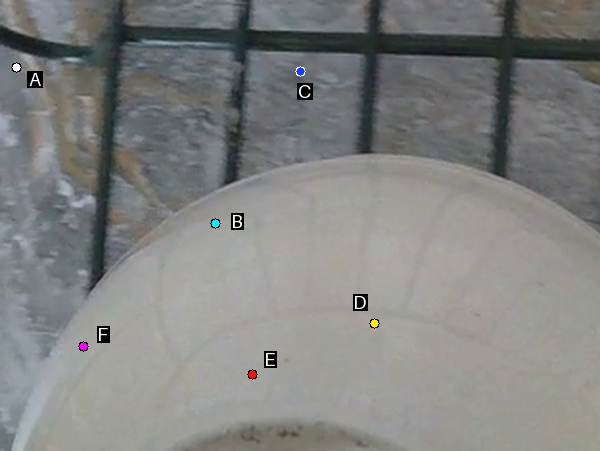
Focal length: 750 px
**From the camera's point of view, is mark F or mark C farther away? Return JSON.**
{"value": "mark C"}

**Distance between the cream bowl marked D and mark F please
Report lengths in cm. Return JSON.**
{"value_cm": 4}

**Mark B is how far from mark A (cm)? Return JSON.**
{"value_cm": 11}

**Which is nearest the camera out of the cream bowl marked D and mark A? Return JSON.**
{"value": "cream bowl marked D"}

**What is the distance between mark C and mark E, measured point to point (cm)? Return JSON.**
{"value_cm": 10}

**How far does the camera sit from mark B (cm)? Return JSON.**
{"value_cm": 9}

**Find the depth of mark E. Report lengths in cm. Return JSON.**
{"value_cm": 8}

